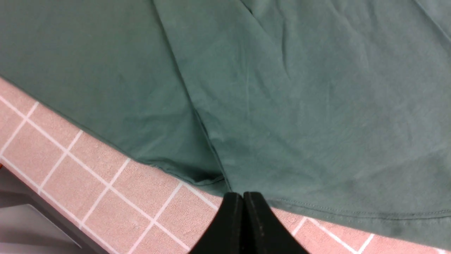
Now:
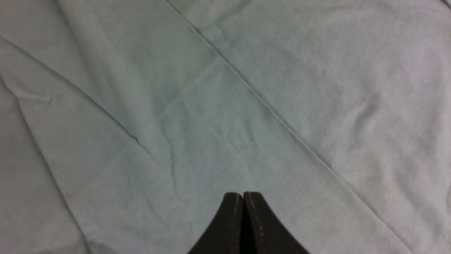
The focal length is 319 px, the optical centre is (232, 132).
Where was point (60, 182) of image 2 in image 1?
[174, 48]
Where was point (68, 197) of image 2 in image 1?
[181, 63]
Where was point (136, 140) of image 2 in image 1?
[249, 11]
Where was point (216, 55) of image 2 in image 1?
out of view
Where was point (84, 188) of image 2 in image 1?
[196, 55]
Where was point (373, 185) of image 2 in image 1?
out of view
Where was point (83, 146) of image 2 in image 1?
[198, 15]
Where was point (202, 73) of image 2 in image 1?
out of view
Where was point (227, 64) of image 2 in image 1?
out of view
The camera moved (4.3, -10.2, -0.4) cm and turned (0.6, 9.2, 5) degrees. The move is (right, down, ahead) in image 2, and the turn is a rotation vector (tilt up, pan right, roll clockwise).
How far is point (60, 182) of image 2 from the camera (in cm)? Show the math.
Same point in image 1: (174, 48)
Lens distortion: small
Without the rotation = (174, 48) rotated by (-0.6, -9.2, -5) degrees = (112, 56)
Shift in y = 56 - 182 = -126 px
Pixels from centre = 56 - 132 = -76 px
Depth = (focal length * move down - pixels from centre * move ahead) / shift = (319 * (-10.2) - (-76) * (-0.4)) / (-126) = (-3253.8 - 30.4) / (-126) = -3284.2 / (-126) = 26.1 cm
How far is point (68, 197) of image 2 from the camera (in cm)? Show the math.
Same point in image 1: (181, 63)
Lens distortion: small
Without the rotation = (181, 63) rotated by (-0.6, -9.2, -5) degrees = (121, 71)
Shift in y = 71 - 197 = -126 px
Pixels from centre = 71 - 132 = -61 px
Depth = (focal length * move down - pixels from centre * move ahead) / shift = (319 * (-10.2) - (-61) * (-0.4)) / (-126) = (-3253.8 - 24.4) / (-126) = -3278.2 / (-126) = 26.0 cm
